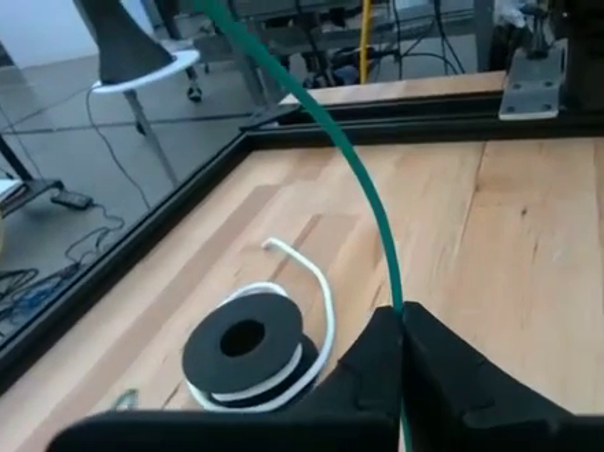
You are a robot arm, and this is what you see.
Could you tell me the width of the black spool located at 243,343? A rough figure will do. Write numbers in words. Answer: six centimetres
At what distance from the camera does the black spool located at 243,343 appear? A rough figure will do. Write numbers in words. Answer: twenty-five centimetres
